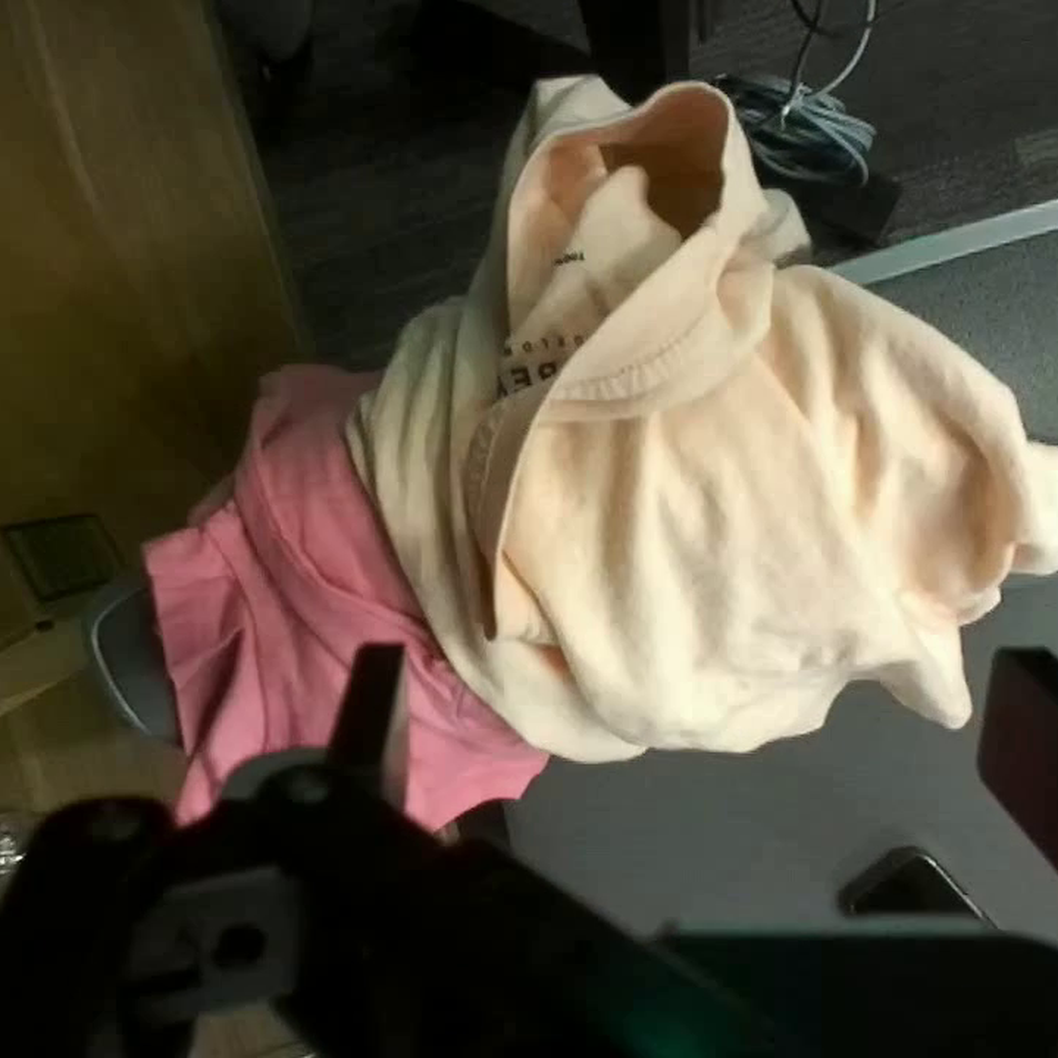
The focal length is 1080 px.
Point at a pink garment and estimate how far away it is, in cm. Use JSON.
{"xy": [279, 585], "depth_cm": 32.6}
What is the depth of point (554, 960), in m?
0.083
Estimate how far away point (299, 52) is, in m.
1.359
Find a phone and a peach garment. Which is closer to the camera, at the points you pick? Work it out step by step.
Phone: pixel (907, 886), depth ≈ 81.3 cm
Peach garment: pixel (717, 487), depth ≈ 29.4 cm
Comparison: 29.4 < 81.3
Closer: peach garment
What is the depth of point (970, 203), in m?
1.283
